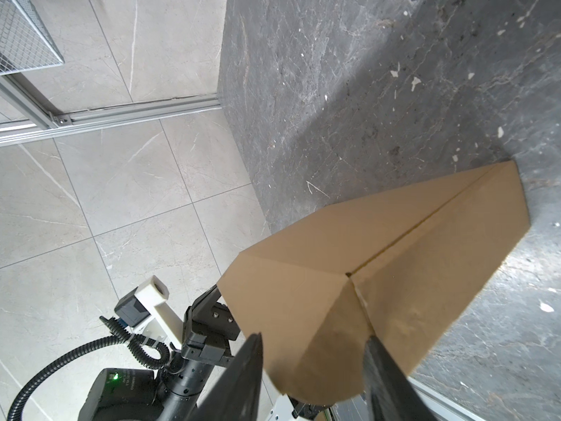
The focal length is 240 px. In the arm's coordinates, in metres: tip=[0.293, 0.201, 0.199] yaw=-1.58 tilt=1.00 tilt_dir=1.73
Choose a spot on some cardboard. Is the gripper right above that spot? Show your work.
Cardboard: pixel (382, 266)
Spot straight below the gripper: (327, 334)
Offset right in the picture ~ -0.003 m
Offset up in the picture ~ 0.016 m
Picture right, in the arm's axes = (cos(yaw), sin(yaw)) = (cos(-1.58), sin(-1.58)) = (-0.009, -1.000)
Picture up, in the arm's axes = (-sin(yaw), cos(yaw)) = (1.000, -0.009)
Move = offset right * picture right + offset up * picture up = -0.003 * (-0.009, -1.000) + 0.016 * (1.000, -0.009) = (0.016, 0.003) m
New position = tip + move = (0.293, 0.201) + (0.016, 0.003) = (0.309, 0.204) m
Distance to move = sqrt(0.016**2 + 0.003**2) = 0.016 m
Lined up (within 0.02 m)? 0.016 < 0.02, so yes
